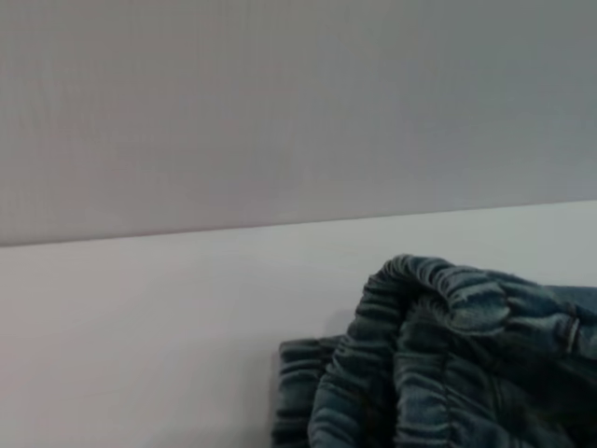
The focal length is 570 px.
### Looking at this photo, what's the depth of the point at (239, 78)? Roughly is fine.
Around 29 cm.

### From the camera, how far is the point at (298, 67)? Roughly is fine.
Around 29 cm.

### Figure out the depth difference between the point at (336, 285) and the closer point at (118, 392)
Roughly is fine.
Around 6 cm.

